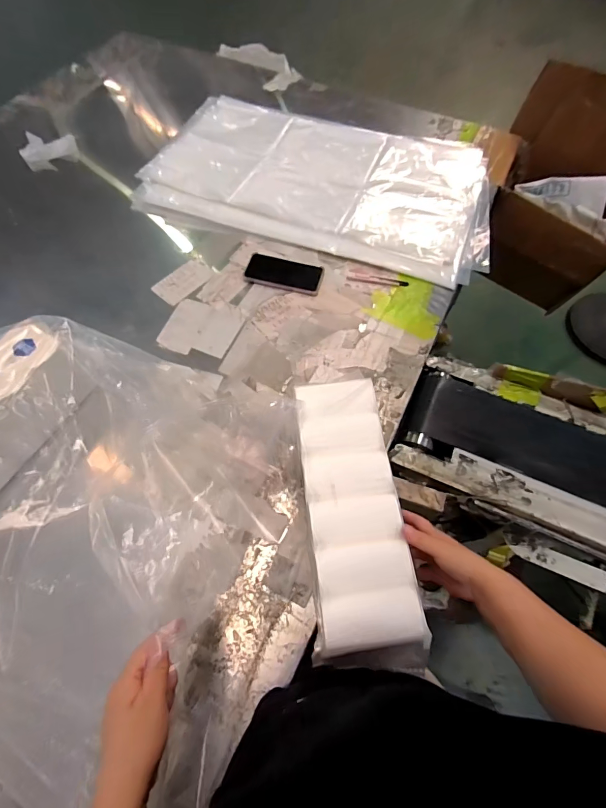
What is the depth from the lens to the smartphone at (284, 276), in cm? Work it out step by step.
Opposite edges: (246, 266), (320, 282)
True span parallel to the image plane ≈ 16.4 cm
Span in pixels = sqrt((320 - 246)^2 + (282 - 266)^2) = 76 px
Focal length ≈ 390 px
Distance from the camera = focal length * true span / span in pixels = 390 * 16.4 / 76 = 84.2 cm
